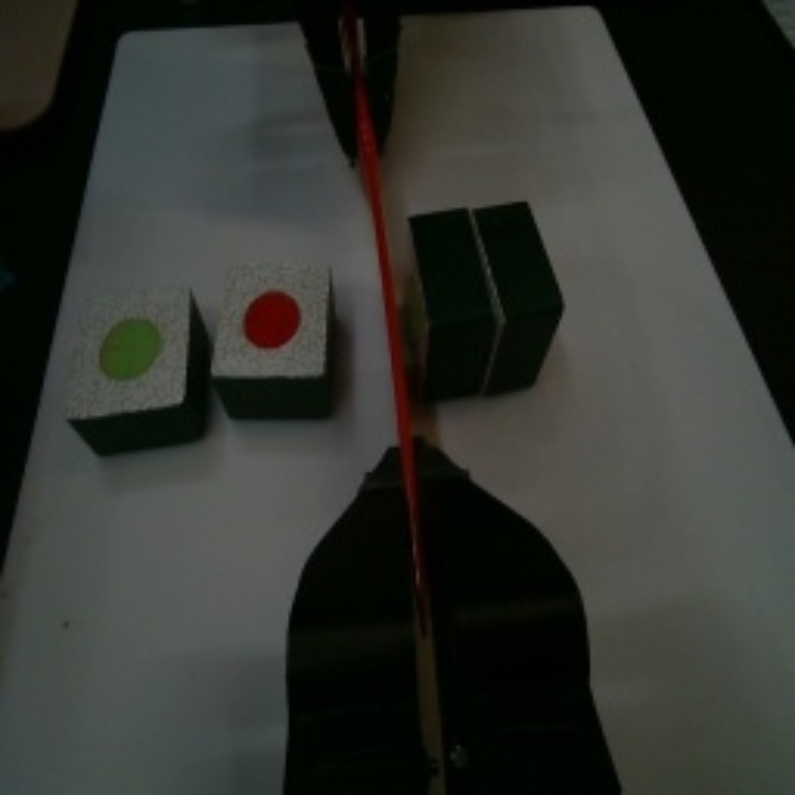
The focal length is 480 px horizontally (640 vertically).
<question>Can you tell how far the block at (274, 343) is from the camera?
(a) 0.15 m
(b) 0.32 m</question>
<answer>(a)</answer>
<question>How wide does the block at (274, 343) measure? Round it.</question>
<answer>0.04 m.</answer>
